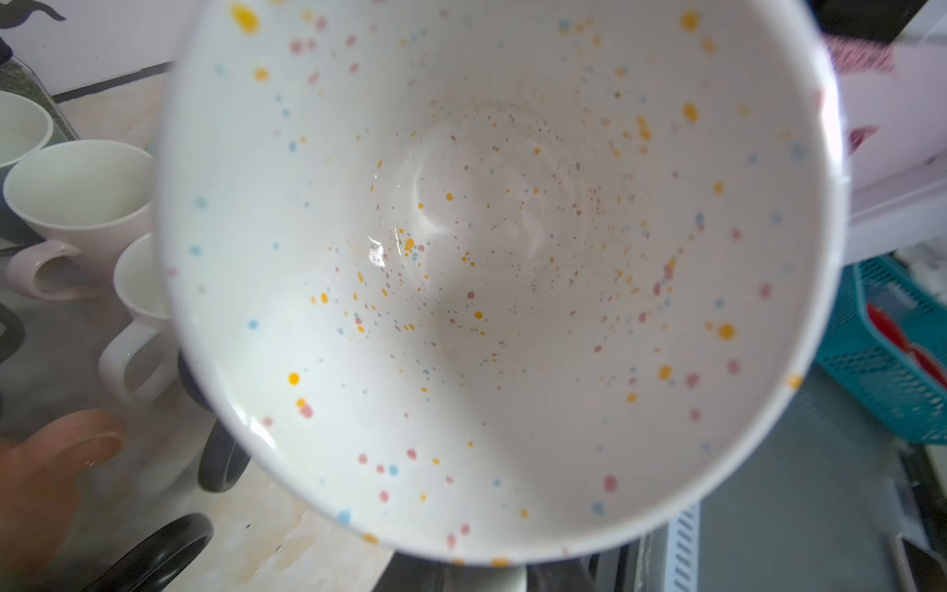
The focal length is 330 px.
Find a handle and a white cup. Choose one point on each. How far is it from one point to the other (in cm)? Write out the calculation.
Handle: pixel (136, 334), depth ~ 22.0 cm
White cup: pixel (139, 288), depth ~ 25.0 cm
Difference across the image ~ 4.0 cm
Depth difference = 25.0 - 22.0 = 3.0 cm
Total distance = sqrt(difference across the image**2 + depth difference**2) = sqrt(4.0**2 + 3.0**2) = 5.0 cm
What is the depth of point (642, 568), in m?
0.325
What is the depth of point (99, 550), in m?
0.219
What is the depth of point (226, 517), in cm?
24.7
